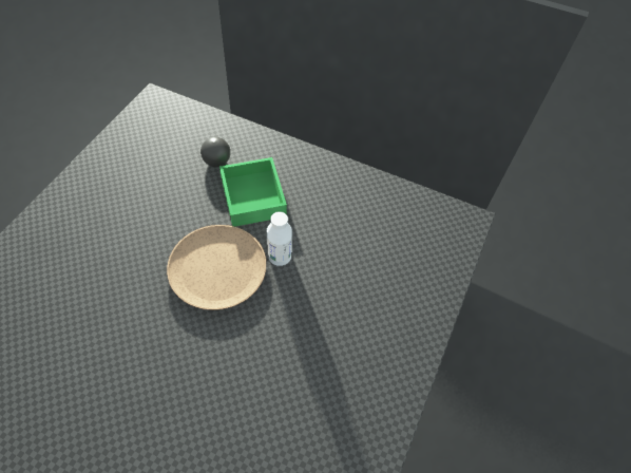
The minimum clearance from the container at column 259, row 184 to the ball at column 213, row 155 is 1.8 centimeters.
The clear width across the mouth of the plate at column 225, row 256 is 18.7 centimeters.
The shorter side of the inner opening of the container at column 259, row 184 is 10.5 centimeters.
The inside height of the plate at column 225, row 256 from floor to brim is 1.5 centimeters.
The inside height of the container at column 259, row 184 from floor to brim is 3.6 centimeters.
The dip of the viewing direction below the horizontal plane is 56 deg.
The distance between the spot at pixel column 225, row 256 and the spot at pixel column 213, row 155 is 23.4 centimeters.
